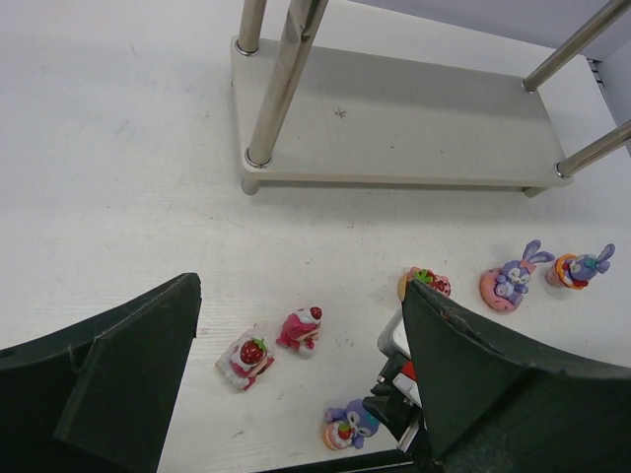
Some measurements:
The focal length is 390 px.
**Question:** Is the purple bunny at (514,276) on the left or right of the gripper as seen in the photo? Answer in JSON.
**Answer:** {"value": "right"}

**Question:** Which direction, left or right, aligns the end effector with the purple-blue bunny at (365,426)? Answer in JSON.
**Answer:** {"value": "right"}

**Question:** If the end effector travels 90 millimetres straight along where it's pointed, does it stop short of the thin leg at (297,27)? Answer in JSON.
**Answer:** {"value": true}

**Question:** how far till the fingertips are even with the purple bunny at (514,276)
Give it in millimetres. A rough figure will do. Answer in JSON.
**Answer:** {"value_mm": 205}

